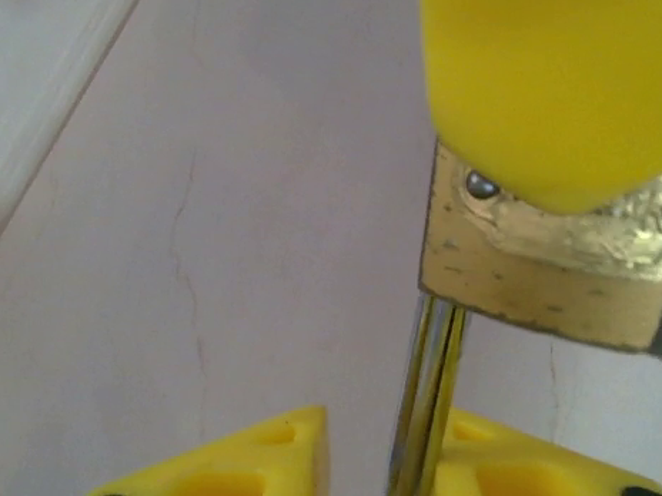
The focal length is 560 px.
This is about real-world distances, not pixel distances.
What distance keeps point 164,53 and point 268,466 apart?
443 mm

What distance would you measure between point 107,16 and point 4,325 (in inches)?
11.63

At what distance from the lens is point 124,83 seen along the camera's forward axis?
1.558 ft

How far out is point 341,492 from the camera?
21.7 centimetres

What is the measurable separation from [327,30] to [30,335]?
0.948 feet

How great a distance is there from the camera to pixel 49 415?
1.150 ft

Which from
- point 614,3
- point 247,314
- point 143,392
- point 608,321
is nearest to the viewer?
point 614,3

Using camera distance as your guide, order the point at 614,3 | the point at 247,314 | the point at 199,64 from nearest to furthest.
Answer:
the point at 614,3 → the point at 247,314 → the point at 199,64

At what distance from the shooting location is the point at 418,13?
0.270 metres

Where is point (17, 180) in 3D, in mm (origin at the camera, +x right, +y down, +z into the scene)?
(-277, -60, 508)

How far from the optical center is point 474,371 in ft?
0.669

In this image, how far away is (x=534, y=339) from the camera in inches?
7.69

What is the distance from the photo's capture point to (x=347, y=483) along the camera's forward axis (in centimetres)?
21.7

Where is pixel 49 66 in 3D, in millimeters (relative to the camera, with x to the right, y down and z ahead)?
(-251, -162, 506)

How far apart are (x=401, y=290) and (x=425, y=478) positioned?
16.5 cm

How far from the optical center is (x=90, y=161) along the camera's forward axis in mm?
453

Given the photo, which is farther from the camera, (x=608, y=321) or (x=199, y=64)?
(x=199, y=64)

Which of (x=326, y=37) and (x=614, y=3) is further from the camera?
(x=326, y=37)

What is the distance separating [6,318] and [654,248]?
1.551 feet

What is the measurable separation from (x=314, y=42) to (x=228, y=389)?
21.0 centimetres

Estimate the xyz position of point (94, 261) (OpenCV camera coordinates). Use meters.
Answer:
(-0.160, 0.009, 0.390)

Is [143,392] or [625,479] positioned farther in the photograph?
[143,392]

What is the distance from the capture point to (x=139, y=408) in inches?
11.99
